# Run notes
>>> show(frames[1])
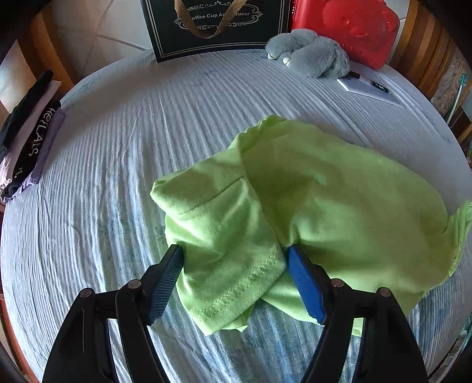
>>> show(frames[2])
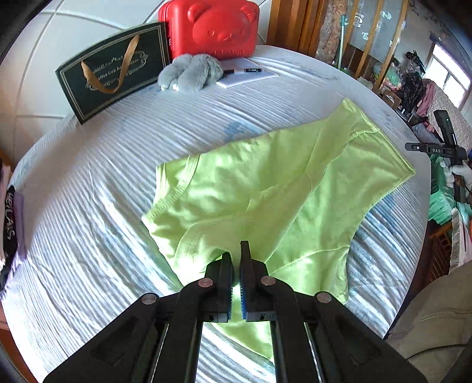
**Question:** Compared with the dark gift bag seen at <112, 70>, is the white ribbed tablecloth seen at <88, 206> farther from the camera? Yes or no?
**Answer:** No.

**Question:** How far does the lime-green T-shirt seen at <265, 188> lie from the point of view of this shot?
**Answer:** About 22.1 centimeters.

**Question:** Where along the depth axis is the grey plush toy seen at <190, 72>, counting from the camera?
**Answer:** 32.4 centimeters or so.

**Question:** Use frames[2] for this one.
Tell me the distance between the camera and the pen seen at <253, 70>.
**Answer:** 41.1 centimeters, roughly.

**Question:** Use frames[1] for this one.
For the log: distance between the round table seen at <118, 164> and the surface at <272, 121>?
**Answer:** Approximately 17.3 centimeters.

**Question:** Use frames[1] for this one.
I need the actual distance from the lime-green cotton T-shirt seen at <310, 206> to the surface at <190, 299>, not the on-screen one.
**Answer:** Roughly 10.3 centimeters in a straight line.

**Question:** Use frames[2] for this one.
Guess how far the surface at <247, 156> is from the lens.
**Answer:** Looks like 24.2 centimeters.

